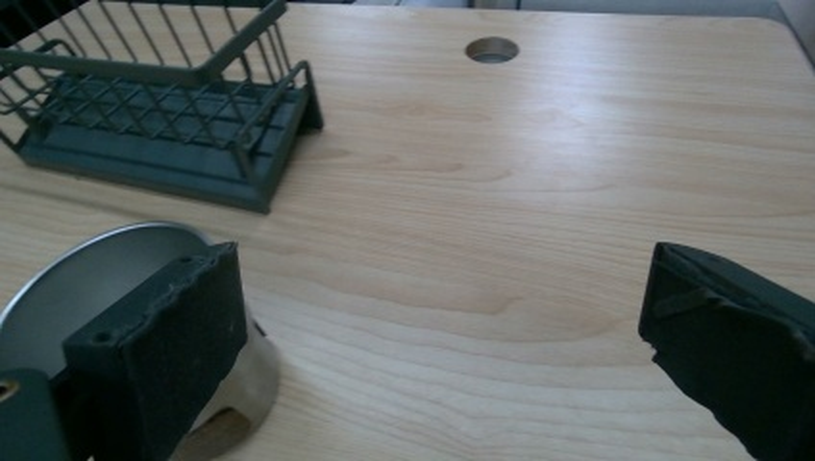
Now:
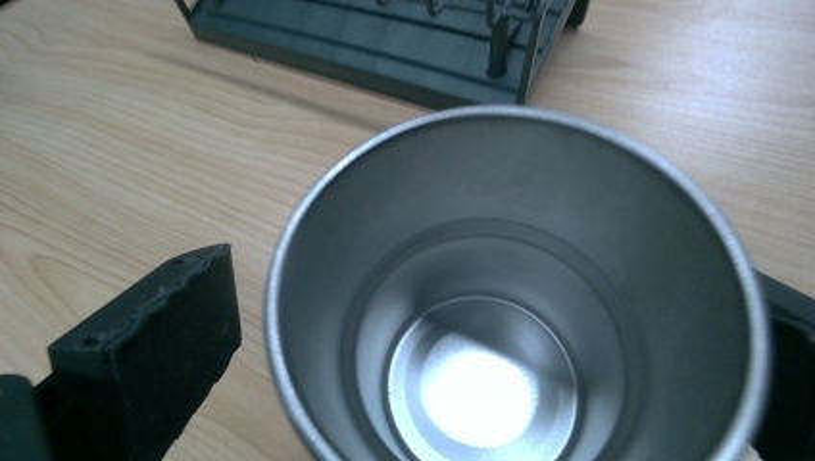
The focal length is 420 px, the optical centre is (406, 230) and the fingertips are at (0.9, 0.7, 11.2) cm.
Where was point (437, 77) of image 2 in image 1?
[209, 181]
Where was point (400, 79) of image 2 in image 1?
[184, 185]
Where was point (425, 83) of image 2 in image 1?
[201, 186]
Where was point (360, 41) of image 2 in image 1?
[154, 159]
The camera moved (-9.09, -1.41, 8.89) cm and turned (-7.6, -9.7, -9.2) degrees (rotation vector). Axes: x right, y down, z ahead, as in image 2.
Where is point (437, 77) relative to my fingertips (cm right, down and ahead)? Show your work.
Match in image 1: (209, 181)
Lens distortion: small
Corrected for the turn = (209, 181) rotated by (7.6, 9.7, 9.2) degrees = (300, 103)
Parallax in x = 300 − 437 = -137 px
Pixels from centre = 300 − 406 = -106 px
Depth = (focal length × move right − pixels from centre × move ahead) / parallax = (420 × (-9.09) − (-106) × 8.89) / (-137) = (-3817.8 − (-942.34)) / (-137) = -2875.46 / (-137) = 21.0 cm
Right of the camera = (x − centre x) × depth / focal length = (437 − 406) × 21.0 / 420 = 1.6 cm
Down from the camera = (y − centre y) × depth / focal length = (77 − 230) × 21.0 / 420 = -7.7 cm
From the fingertips = (right, down, depth) − fingertips = (1.6, -7.7, 21.0) − (0.9, 0.7, 11.2) = (0.7, -8.4, 9.8) cm
Would the fingertips close on that exact spot? no
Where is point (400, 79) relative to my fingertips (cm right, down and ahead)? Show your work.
Match in image 1: (184, 185)
Lens distortion: small
Corrected for the turn = (184, 185) rotated by (7.6, 9.7, 9.2) degrees = (277, 104)
Parallax in x = 277 − 400 = -123 px
Pixels from centre = 277 − 406 = -129 px
Depth = (focal length × move right − pixels from centre × move ahead) / parallax = (420 × (-9.09) − (-129) × 8.89) / (-123) = (-3817.8 − (-1146.81)) / (-123) = -2670.99 / (-123) = 21.7 cm
Right of the camera = (x − centre x) × depth / focal length = (400 − 406) × 21.7 / 420 = -0.3 cm
Down from the camera = (y − centre y) × depth / focal length = (79 − 230) × 21.7 / 420 = -7.8 cm
From the fingertips = (right, down, depth) − fingertips = (-0.3, -7.8, 21.7) − (0.9, 0.7, 11.2) = (-1.2, -8.5, 10.5) cm
Would the fingertips close on that exact spot? no
